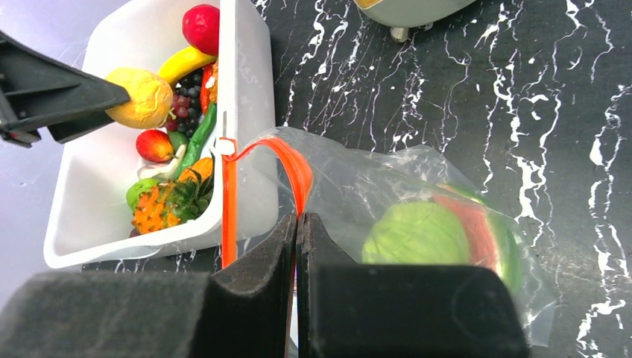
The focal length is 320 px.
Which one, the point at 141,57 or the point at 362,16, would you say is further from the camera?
the point at 141,57

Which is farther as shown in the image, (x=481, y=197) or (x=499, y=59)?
(x=499, y=59)

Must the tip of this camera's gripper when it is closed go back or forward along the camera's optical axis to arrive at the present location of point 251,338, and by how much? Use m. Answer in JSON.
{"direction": "back", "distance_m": 0.093}

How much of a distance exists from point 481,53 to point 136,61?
1.866ft

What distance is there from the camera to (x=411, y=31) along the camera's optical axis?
17.13 inches

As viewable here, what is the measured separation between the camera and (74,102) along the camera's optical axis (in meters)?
0.26

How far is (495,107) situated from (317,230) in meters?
0.33

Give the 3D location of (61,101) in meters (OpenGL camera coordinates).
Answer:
(-0.203, 0.064, -0.254)

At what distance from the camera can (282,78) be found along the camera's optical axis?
20.53 inches

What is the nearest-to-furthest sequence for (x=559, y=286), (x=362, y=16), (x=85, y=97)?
(x=85, y=97)
(x=559, y=286)
(x=362, y=16)

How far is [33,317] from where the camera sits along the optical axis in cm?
3.1

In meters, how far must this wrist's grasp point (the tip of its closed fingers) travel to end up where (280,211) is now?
0.29

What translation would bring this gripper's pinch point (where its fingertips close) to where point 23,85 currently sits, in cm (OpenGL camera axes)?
(-21.5, 9.1, -9.4)

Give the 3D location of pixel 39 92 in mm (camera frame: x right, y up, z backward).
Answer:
(-212, 69, -245)

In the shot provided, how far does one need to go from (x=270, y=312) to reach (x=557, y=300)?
32.0 cm

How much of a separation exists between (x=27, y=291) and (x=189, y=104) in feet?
1.89

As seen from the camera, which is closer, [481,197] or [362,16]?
[481,197]

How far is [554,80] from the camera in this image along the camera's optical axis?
338 millimetres

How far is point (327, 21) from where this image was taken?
1.686 feet

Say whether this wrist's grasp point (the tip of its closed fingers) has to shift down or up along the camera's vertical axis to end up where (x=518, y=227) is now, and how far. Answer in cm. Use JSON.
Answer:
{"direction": "down", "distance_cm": 2.8}

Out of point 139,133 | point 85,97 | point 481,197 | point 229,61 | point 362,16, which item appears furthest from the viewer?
point 139,133

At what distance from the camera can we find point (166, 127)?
556 millimetres

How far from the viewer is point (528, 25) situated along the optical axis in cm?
36.8

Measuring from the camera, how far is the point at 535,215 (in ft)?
1.02

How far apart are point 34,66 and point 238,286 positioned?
11.41 inches

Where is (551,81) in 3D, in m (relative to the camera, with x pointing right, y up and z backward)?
(0.250, 0.107, -0.339)

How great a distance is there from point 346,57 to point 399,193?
22.7cm
